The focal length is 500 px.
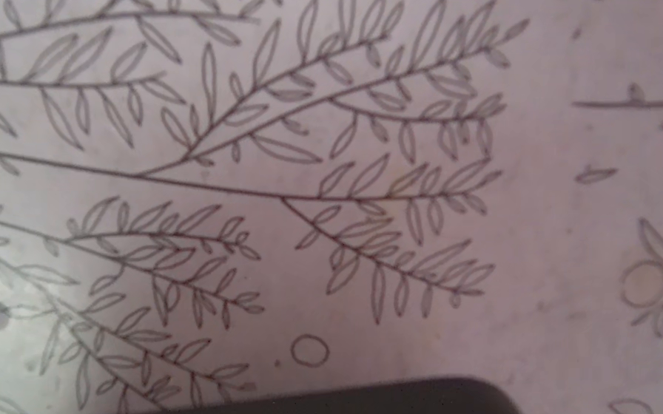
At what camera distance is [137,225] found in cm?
7.4

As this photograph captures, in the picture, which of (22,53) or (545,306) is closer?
(22,53)

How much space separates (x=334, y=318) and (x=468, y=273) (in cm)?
2.3

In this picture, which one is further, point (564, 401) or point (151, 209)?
point (564, 401)

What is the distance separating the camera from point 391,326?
8.5cm

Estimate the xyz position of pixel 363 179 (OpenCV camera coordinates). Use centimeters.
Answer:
(0.4, -0.4, 7.8)

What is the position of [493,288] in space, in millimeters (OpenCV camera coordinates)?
(25, 13, 86)

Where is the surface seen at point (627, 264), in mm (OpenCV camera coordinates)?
(47, 9, 89)

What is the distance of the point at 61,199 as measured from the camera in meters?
0.071

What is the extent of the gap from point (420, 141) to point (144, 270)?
4.7cm

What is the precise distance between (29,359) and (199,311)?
3.1 centimetres

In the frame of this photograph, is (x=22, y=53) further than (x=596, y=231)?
No

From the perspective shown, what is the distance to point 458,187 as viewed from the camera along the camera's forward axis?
0.081 meters

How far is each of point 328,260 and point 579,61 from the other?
0.146ft

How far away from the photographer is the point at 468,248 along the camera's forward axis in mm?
84

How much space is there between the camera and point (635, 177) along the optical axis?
85 mm

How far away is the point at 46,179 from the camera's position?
0.070 meters

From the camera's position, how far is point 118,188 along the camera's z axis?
72 millimetres

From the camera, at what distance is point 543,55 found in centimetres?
7.8

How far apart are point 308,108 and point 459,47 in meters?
0.022
